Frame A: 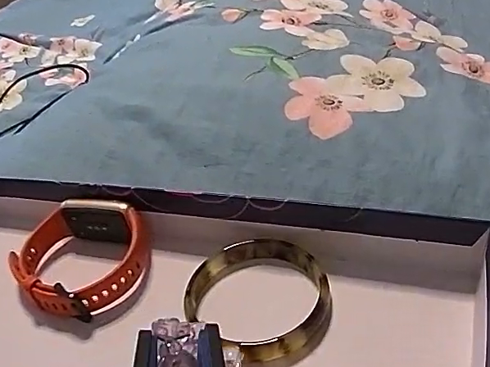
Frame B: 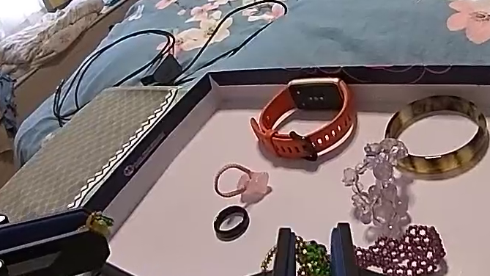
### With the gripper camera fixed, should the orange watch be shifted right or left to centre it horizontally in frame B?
left

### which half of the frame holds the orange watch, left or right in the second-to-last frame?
left

